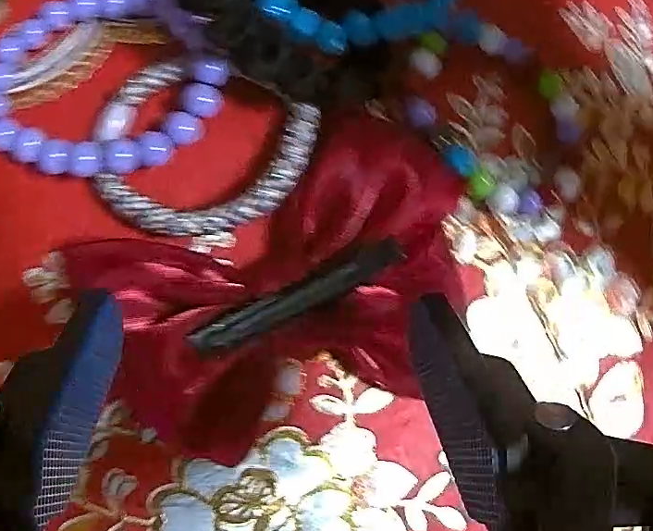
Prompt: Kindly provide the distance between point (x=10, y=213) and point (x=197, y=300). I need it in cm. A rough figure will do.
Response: It's about 6 centimeters.

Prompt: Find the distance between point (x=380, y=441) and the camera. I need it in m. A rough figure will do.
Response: Estimated at 0.15 meters.

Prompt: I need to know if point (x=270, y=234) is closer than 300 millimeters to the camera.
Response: Yes.

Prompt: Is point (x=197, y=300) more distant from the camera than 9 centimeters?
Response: Yes.

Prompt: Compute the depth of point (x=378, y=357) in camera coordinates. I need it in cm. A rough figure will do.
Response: About 15 centimeters from the camera.

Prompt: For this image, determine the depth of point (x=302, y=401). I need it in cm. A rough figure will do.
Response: Somewhere near 15 centimeters.

